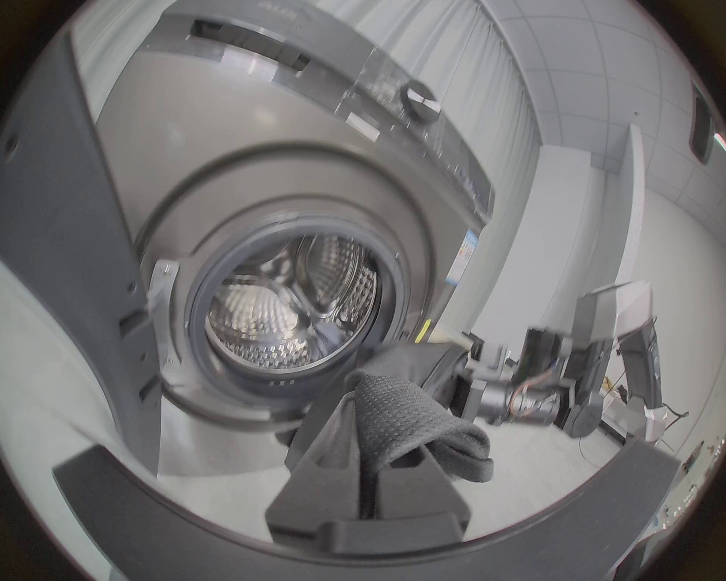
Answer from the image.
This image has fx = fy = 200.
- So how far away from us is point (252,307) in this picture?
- 48.4 cm
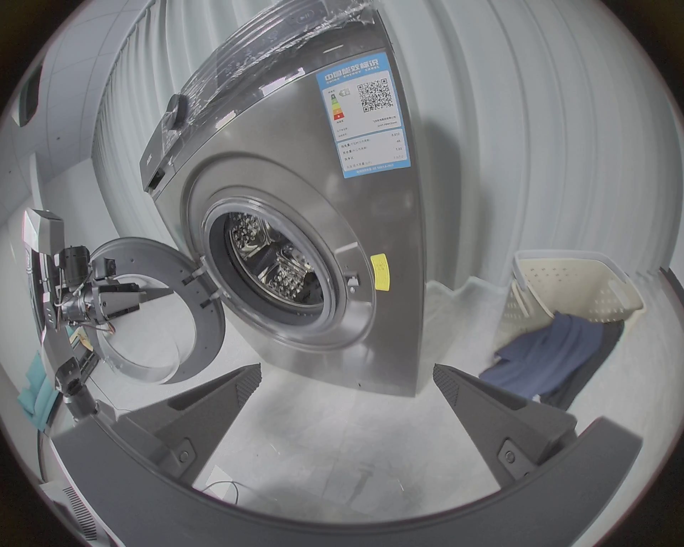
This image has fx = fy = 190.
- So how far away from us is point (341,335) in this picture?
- 36.6 cm
